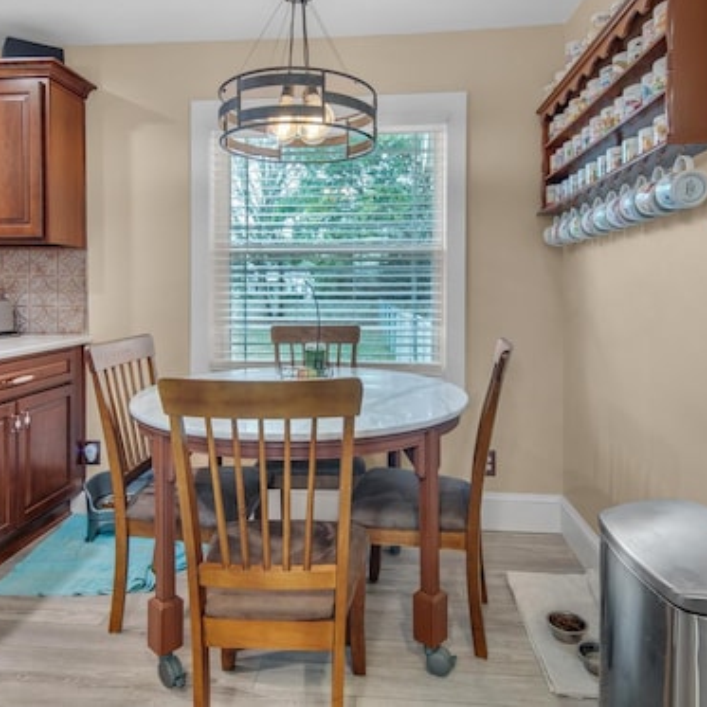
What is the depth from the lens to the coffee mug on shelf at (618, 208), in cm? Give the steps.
Edge pixels: (616, 192), (617, 231)
Real span across the view ≈ 13.2 cm
Span in pixels = √((617 − 616)² + (231 − 192)²) = 39 px
Focal length ≈ 590 px
Depth = focal length × real span / span in pixels = 590 × 13.2 / 39 = 199.7 cm
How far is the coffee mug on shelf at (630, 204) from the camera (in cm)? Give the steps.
Edge pixels: (622, 186), (638, 224)
Real span across the view ≈ 13.0 cm
Span in pixels = √((638 − 622)² + (224 − 186)²) = 41 px
Depth = focal length × real span / span in pixels = 590 × 13.0 / 41 = 187.1 cm
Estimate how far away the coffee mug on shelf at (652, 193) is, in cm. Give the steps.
Edge pixels: (655, 168), (655, 218)
Real span across the view ≈ 14.7 cm
Span in pixels = 218 − 168 = 50 px
Depth = focal length × real span / span in pixels = 590 × 14.7 / 50 = 173.5 cm
